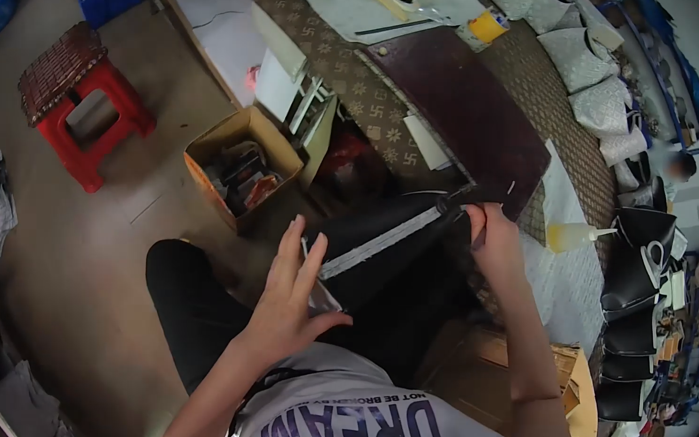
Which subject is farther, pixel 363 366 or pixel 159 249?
pixel 159 249

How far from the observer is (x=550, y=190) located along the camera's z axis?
0.613 m

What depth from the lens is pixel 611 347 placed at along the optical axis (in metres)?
0.651

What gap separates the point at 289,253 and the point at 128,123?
42.12 inches

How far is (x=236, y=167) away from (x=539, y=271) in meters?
0.889

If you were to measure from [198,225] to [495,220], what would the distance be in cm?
94.2

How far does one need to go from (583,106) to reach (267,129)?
113.4 cm

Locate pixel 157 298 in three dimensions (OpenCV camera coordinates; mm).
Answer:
(-399, 152, 487)

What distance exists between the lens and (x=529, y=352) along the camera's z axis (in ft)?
0.963

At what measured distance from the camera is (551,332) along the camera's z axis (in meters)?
0.519

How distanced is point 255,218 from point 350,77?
2.221 feet

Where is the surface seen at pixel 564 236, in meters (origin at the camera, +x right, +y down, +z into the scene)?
(0.482, 0.027, 0.522)

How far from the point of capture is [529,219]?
0.540 metres

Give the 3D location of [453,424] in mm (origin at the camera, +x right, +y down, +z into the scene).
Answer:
(100, 197, 215)

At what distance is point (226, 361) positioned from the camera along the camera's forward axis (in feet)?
0.943

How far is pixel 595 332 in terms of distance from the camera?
66.0 centimetres

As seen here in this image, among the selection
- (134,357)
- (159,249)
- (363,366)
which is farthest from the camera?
(134,357)

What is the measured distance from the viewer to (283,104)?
2.325 ft

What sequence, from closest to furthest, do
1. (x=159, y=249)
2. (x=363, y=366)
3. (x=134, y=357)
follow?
(x=363, y=366) → (x=159, y=249) → (x=134, y=357)

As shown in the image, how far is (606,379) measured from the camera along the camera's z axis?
25.60 inches

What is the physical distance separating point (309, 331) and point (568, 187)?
31.62 inches

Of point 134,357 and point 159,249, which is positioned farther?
point 134,357
